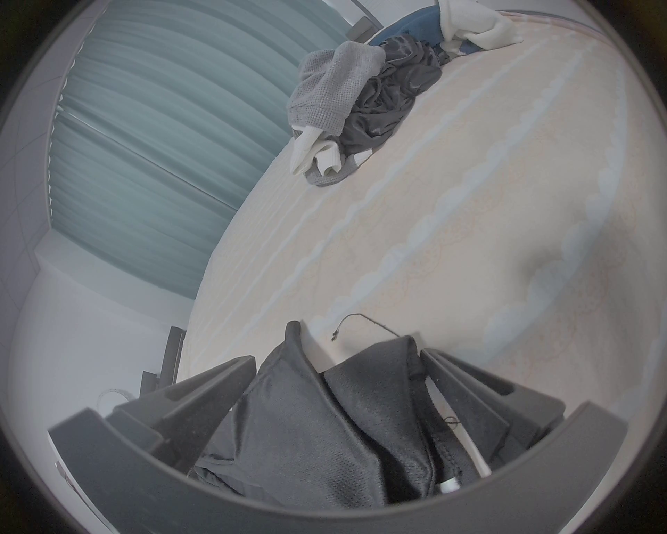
the surface at x=433, y=338 distance to camera (cm):
8.4
est. distance the surface at x=435, y=258 to the surface at x=256, y=246 (cm):
36.2
closer to viewer the surface at x=254, y=129 vs the surface at x=435, y=258:
surface at x=435, y=258
sensor-to-surface at x=256, y=246 distance (cm):
37.6
